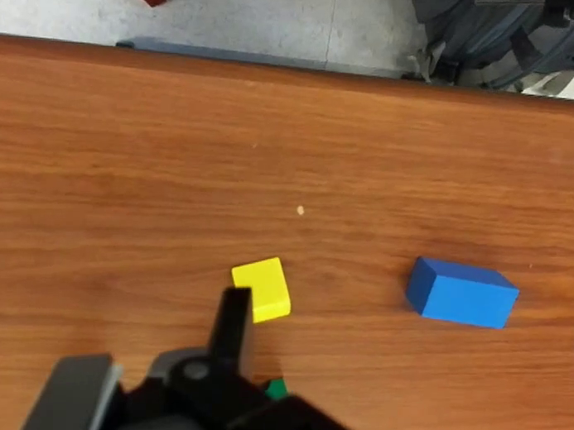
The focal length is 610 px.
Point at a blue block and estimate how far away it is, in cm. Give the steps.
Position in the image: (460, 293)
Endpoints: (408, 284), (514, 303)
Span in the image = sqrt((514 - 408)^2 + (303 - 284)^2) = 108 px
Real span ≈ 6.9 cm
Depth = focal length * real span / span in the image = 610 * 6.9 / 108 = 39.0 cm
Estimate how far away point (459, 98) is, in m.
0.36
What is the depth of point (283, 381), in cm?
40.6
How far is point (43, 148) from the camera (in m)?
0.32
